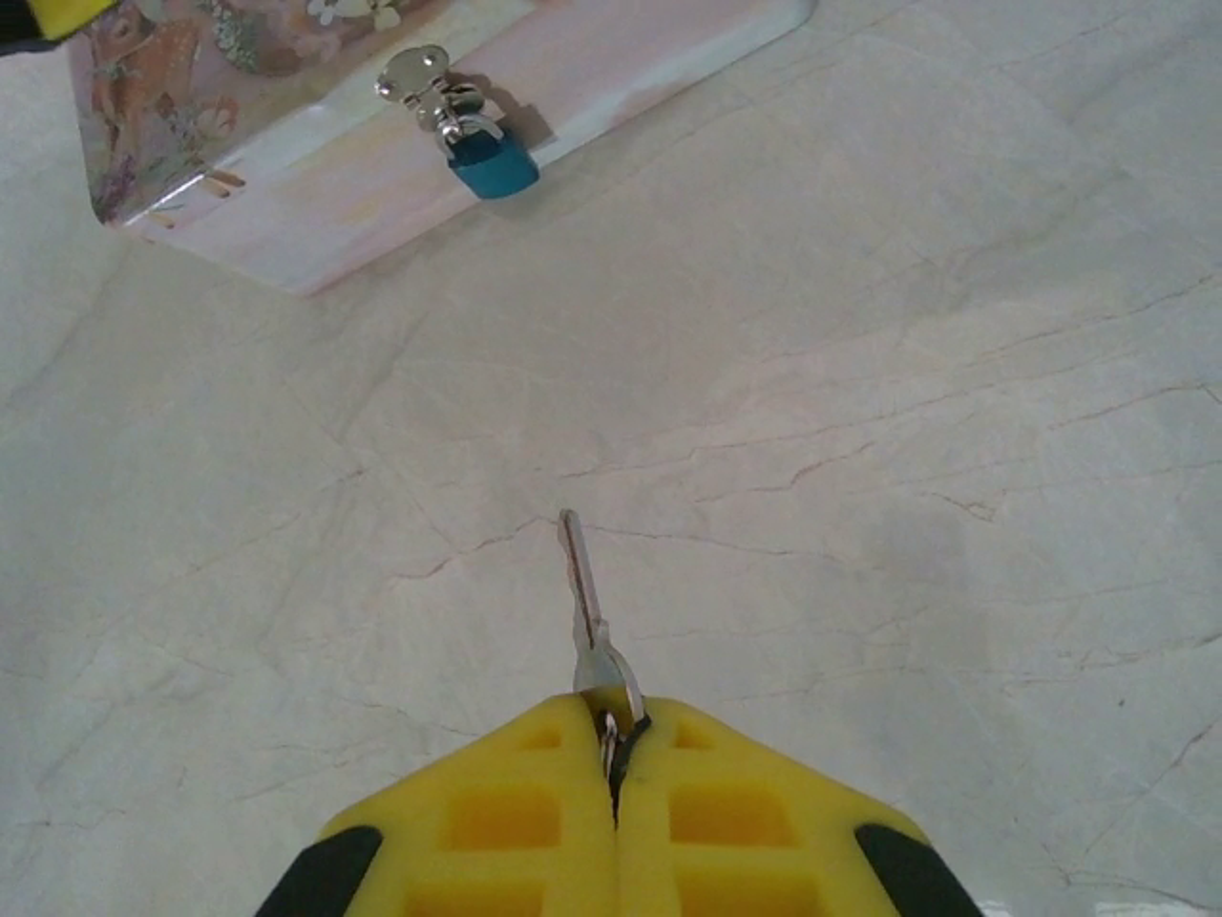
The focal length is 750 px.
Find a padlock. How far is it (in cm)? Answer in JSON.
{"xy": [489, 161], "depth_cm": 25.2}
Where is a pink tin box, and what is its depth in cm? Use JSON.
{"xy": [243, 144], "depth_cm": 22.7}
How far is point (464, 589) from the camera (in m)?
0.280
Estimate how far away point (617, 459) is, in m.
0.263
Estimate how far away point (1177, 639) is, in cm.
19.8
